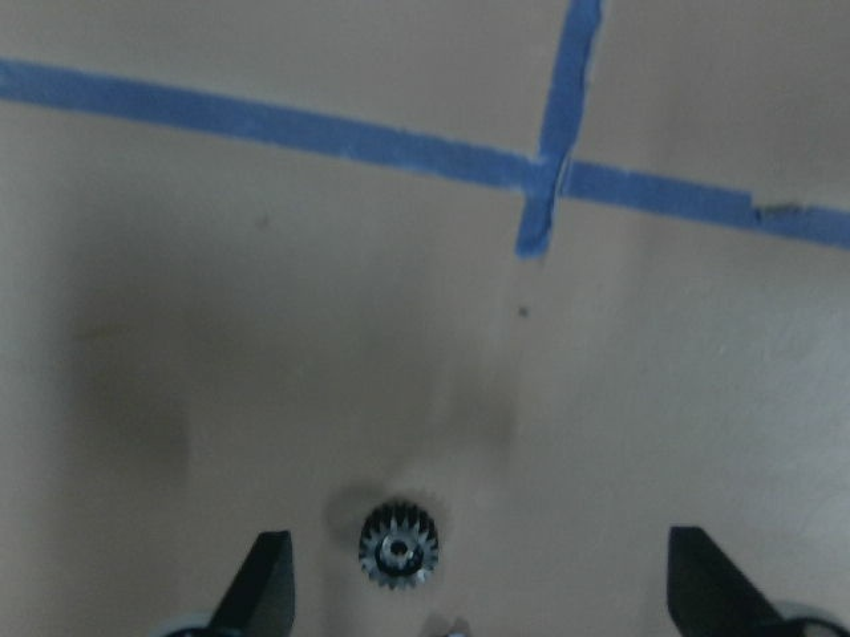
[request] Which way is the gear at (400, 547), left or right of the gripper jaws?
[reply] left
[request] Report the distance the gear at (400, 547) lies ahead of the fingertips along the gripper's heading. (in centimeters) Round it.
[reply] 1 cm
